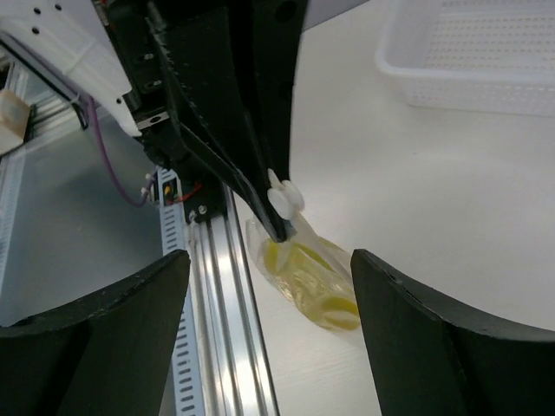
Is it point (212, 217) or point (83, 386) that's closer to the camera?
point (83, 386)
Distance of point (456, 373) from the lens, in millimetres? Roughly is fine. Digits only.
64
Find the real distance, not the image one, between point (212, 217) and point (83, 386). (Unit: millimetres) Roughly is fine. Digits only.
474
